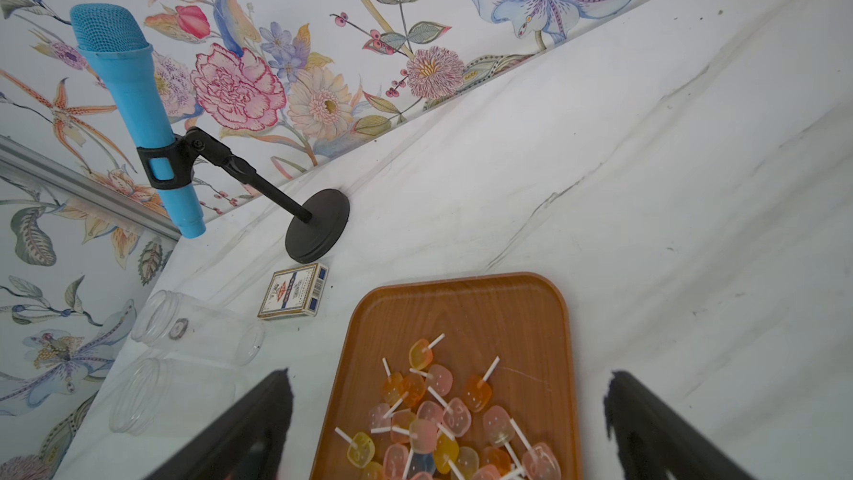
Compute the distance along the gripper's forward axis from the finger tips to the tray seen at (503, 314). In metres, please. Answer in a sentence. The forward offset of the tray seen at (503, 314) from the gripper's fingertips along the gripper's axis is 0.148 m.
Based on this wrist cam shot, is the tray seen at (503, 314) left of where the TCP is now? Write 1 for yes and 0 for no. 0
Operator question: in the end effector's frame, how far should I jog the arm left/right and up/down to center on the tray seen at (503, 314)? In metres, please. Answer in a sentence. The in-plane displacement from the gripper axis to the tray seen at (503, 314) amounts to 0.044 m right and 0.108 m down.
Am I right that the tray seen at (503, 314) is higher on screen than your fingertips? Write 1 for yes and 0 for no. 1.
